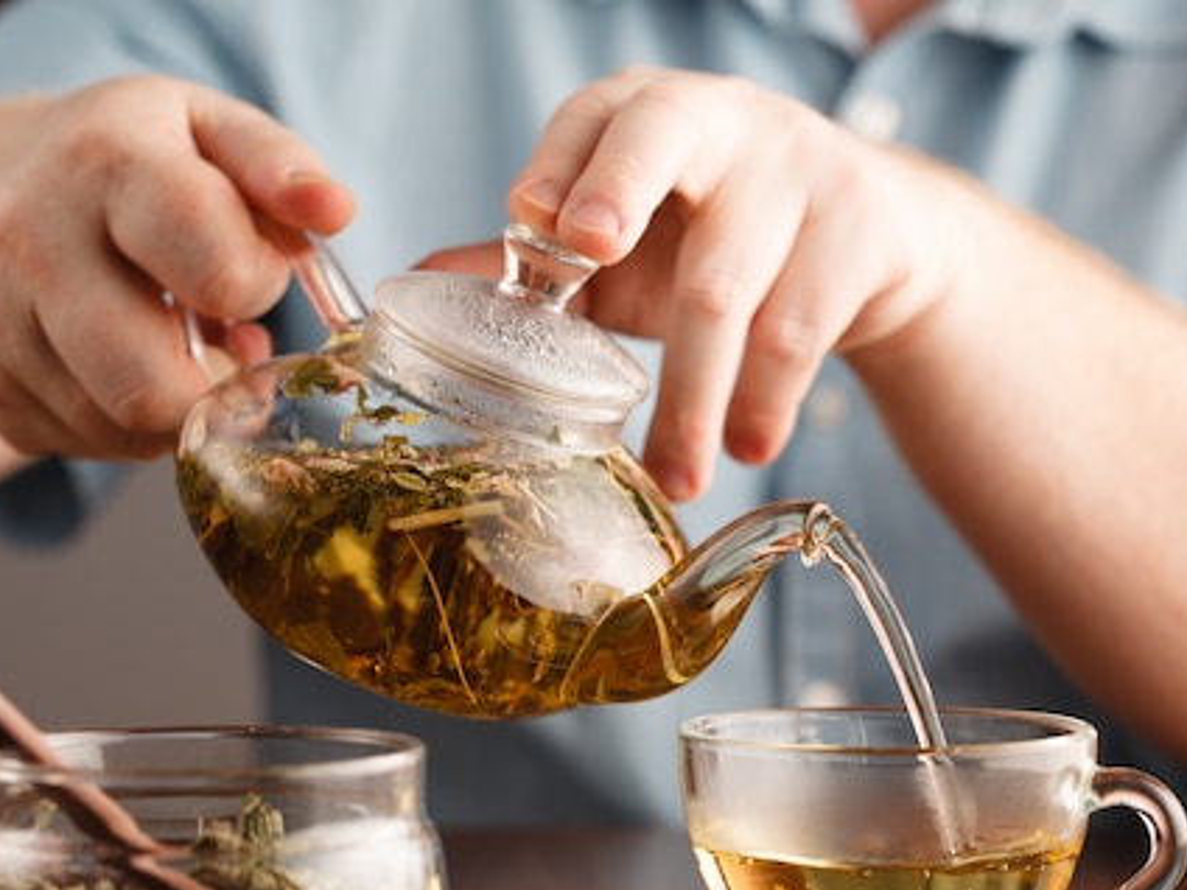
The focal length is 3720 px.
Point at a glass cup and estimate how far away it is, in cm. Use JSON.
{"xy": [911, 843], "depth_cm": 84.5}
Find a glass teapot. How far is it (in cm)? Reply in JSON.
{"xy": [463, 499], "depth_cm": 86.1}
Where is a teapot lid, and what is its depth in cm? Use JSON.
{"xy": [516, 334], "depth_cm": 88.2}
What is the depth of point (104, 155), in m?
0.99
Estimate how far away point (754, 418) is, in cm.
104.9
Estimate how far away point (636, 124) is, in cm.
95.3
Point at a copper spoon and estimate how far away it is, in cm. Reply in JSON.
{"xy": [62, 793], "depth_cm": 78.1}
